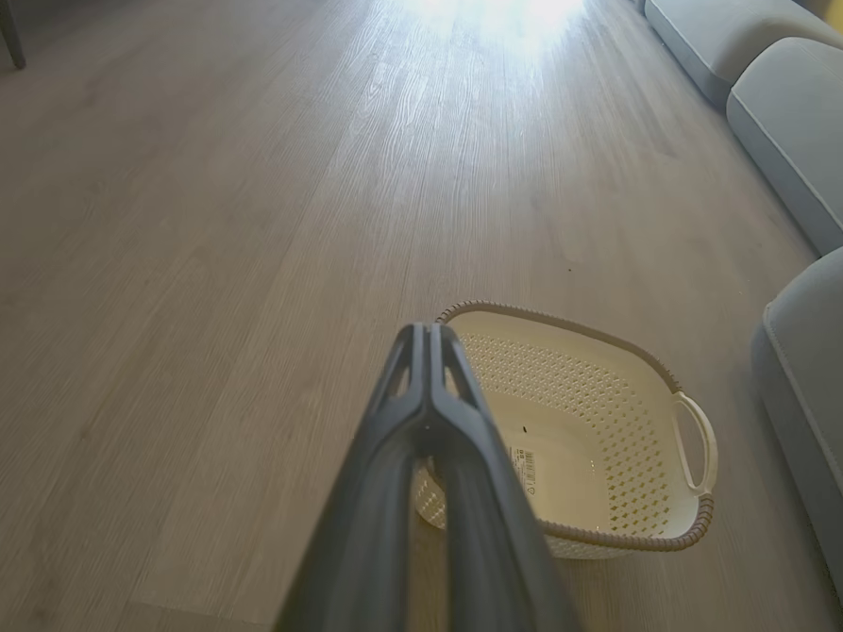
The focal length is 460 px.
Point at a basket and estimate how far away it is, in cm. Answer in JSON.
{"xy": [584, 397], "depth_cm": 59.2}
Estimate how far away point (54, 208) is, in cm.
66.2
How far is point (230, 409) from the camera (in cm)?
53.3
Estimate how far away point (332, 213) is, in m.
0.806
